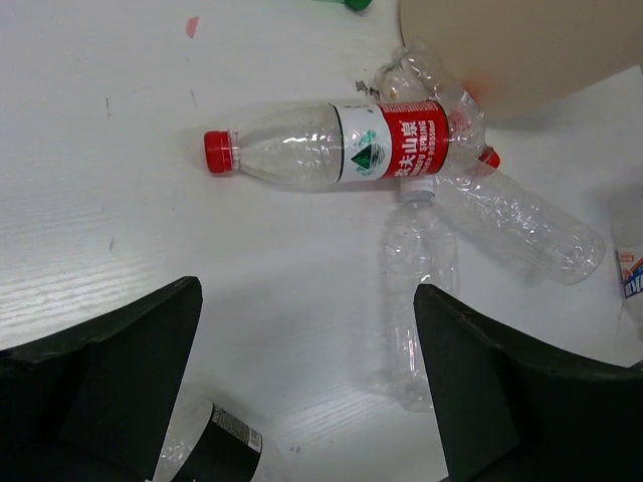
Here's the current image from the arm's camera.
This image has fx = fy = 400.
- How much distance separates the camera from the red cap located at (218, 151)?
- 29.3 cm
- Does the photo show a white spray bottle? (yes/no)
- No
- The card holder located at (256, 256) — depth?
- No card holder in view
